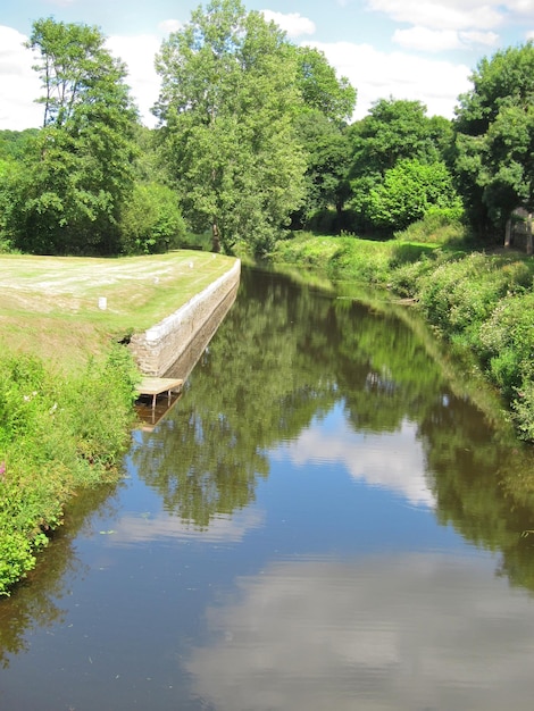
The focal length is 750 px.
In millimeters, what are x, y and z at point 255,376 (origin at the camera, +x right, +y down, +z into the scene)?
(-364, 641, 23031)

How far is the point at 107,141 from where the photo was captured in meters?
38.2

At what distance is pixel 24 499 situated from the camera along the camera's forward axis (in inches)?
368

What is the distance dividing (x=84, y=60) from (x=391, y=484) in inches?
1248

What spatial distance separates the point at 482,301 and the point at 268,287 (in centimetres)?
2110

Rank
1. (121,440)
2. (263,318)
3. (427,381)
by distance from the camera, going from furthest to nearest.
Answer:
(263,318), (427,381), (121,440)

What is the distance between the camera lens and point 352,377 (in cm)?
2406

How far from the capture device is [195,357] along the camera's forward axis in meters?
25.1

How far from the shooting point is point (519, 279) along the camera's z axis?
2706cm

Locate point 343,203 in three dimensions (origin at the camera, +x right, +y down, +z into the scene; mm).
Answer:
(7422, -14679, 73062)

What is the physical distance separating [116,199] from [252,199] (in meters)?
16.1

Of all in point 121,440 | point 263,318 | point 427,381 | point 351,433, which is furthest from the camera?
point 263,318

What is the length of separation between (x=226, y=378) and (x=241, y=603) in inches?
523

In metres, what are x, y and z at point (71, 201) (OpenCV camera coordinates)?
(-9.91, -7.79, 38.19)

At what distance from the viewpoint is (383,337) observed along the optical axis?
1252 inches

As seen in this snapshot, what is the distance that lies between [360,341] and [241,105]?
31764 mm

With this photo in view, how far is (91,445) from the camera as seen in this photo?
1283 cm

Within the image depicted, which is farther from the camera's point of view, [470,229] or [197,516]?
[470,229]

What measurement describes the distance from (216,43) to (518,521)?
168 feet

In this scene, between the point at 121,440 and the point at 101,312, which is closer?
the point at 121,440

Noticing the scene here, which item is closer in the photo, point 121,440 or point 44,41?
point 121,440

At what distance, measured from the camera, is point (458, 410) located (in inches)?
795

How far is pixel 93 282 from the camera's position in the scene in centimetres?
2669
